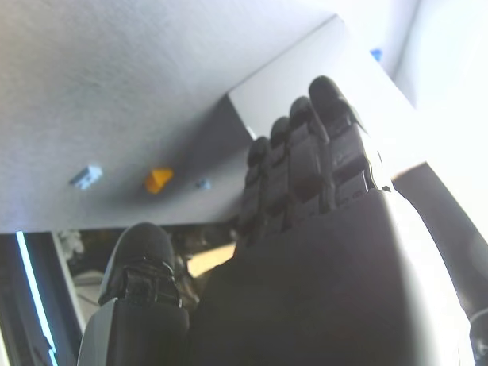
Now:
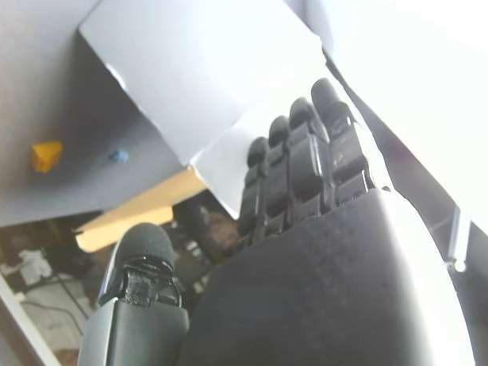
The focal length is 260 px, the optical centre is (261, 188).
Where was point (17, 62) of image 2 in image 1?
[177, 112]
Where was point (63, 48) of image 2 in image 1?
[210, 105]
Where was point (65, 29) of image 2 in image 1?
[217, 94]
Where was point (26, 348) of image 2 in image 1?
[78, 339]
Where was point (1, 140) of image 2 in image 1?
[135, 164]
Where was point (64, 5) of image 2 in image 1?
[226, 77]
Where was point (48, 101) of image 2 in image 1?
[181, 140]
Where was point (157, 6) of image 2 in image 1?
[300, 90]
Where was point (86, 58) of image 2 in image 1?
[221, 113]
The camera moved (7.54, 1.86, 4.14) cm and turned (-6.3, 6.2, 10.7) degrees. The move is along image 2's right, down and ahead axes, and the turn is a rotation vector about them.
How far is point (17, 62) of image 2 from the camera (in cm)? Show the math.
In image 1: (177, 112)
Lens distortion: too large to triangulate
Depth ≈ 22.2 cm
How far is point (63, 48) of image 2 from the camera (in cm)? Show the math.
In image 1: (210, 105)
Lens distortion: small
Corrected for the turn = (210, 105) rotated by (6.3, -6.2, -10.7) degrees = (159, 84)
Disparity in x = 159 - 63 = 96 px
Pixels from centre = 159 - 261 = -102 px
Depth = (focal length · move right - pixels from centre · move ahead) / disparity = (260 · 7.54 - (-102) · 4.14) / 96 = (1960.4 - (-422.28)) / 96 = 2382.68 / 96 = 24.8 cm
